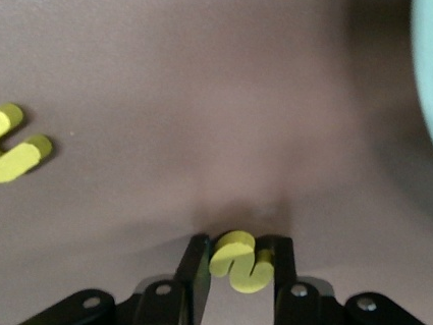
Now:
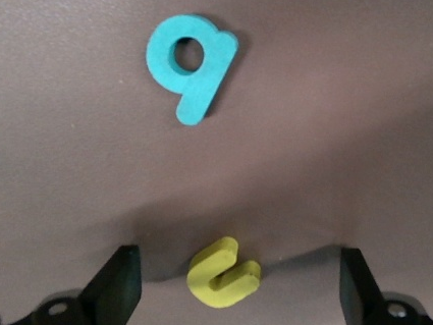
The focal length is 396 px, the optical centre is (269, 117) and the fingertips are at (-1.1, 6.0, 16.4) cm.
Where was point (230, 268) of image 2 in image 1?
[6, 134]
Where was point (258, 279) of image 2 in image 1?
[39, 150]
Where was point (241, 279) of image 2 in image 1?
[20, 149]
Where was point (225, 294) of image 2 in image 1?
[2, 167]
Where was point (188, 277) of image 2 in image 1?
out of view
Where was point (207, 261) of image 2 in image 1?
out of view
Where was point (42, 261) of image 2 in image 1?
out of view
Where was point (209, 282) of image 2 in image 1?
out of view
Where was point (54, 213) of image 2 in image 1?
out of view
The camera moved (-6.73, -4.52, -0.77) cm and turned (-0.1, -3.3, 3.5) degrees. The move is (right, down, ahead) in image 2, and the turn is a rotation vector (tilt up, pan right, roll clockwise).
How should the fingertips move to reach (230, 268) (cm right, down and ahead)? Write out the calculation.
In image 1: (6, 134)
Lens distortion: small
With the camera's turn undone = (6, 134) rotated by (0.1, 3.3, -3.5) degrees = (39, 147)
Disparity in x = 39 - 230 = -191 px
Pixels from centre = 39 - 269 = -230 px
Depth = (focal length * move right - pixels from centre * move ahead) / disparity = (396 * (-6.73) - (-230) * (-0.77)) / (-191) = (-2665.08 - 177.1) / (-191) = -2842.18 / (-191) = 14.9 cm
Right of the camera = (x - centre x) * depth / focal length = (230 - 269) * 14.9 / 396 = -1.5 cm
Down from the camera = (y - centre y) * depth / focal length = (268 - 117) * 14.9 / 396 = 5.7 cm
From the fingertips = (right, down, depth) - fingertips = (-1.5, 5.7, 14.9) - (-1.1, 6.0, 16.4) = (-0.4, -0.3, -1.5) cm
Would the fingertips close on that exact spot? yes
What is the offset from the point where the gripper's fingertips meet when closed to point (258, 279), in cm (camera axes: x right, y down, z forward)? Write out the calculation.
In image 1: (39, 150)
Lens distortion: small
With the camera's turn undone = (39, 150) rotated by (0.1, 3.3, -3.5) degrees = (71, 161)
Disparity in x = 71 - 258 = -187 px
Pixels from centre = 71 - 269 = -198 px
Depth = (focal length * move right - pixels from centre * move ahead) / disparity = (396 * (-6.73) - (-198) * (-0.77)) / (-187) = (-2665.08 - 152.46) / (-187) = -2817.54 / (-187) = 15.1 cm
Right of the camera = (x - centre x) * depth / focal length = (258 - 269) * 15.1 / 396 = -0.4 cm
Down from the camera = (y - centre y) * depth / focal length = (279 - 117) * 15.1 / 396 = 6.2 cm
From the fingertips = (right, down, depth) - fingertips = (-0.4, 6.2, 15.1) - (-1.1, 6.0, 16.4) = (0.7, 0.2, -1.3) cm
Would the fingertips close on that exact spot? yes
